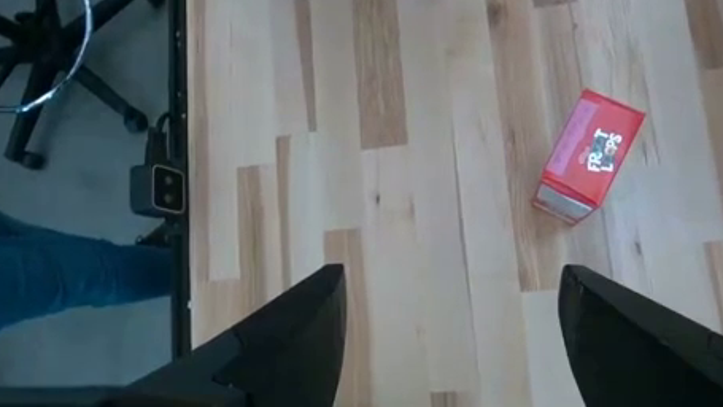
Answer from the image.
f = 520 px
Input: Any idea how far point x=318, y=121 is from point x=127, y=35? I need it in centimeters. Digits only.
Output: 137.7
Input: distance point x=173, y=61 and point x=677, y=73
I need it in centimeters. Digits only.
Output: 50.5
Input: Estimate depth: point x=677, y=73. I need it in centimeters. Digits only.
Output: 43.1
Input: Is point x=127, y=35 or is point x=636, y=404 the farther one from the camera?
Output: point x=127, y=35
